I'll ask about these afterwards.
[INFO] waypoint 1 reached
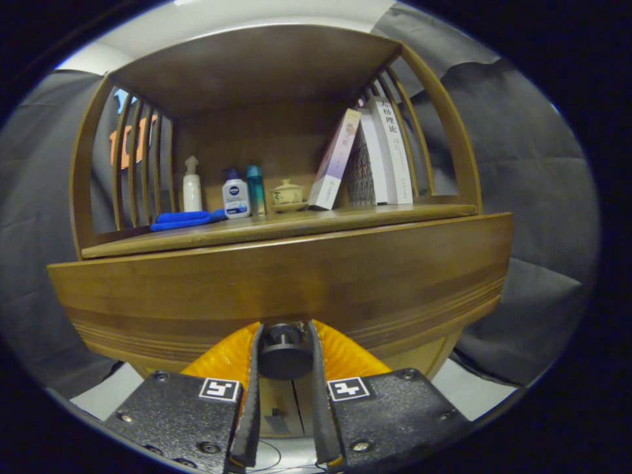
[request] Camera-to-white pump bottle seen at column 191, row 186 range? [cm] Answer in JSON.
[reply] {"value_cm": 43.1}
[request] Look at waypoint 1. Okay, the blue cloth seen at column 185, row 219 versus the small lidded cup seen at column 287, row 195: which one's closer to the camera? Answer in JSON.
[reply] {"value": "blue cloth"}
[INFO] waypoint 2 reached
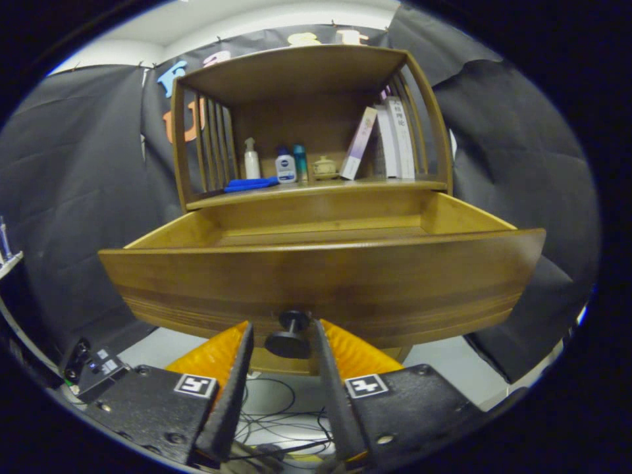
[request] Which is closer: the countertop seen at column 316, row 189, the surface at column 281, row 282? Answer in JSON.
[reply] {"value": "surface at column 281, row 282"}
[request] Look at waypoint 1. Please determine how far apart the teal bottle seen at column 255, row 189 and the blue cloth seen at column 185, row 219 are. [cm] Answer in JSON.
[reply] {"value_cm": 19.3}
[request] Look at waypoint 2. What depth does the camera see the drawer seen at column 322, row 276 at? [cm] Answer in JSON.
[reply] {"value_cm": 13.7}
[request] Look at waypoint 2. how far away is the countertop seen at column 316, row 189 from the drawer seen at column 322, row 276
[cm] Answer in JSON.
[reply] {"value_cm": 26.2}
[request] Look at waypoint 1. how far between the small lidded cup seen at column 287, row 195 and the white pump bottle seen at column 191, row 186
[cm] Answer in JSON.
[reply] {"value_cm": 23.5}
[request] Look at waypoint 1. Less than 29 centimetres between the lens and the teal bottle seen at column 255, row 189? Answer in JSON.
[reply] {"value": false}
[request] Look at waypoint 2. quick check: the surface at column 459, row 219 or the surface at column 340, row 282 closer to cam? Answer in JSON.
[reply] {"value": "surface at column 340, row 282"}
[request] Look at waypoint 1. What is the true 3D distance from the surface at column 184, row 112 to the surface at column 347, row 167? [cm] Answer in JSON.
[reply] {"value_cm": 47.6}
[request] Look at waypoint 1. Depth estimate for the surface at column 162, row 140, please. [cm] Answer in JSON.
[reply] {"value_cm": 38.6}
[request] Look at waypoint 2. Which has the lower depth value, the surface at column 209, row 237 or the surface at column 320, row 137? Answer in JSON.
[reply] {"value": "surface at column 209, row 237"}
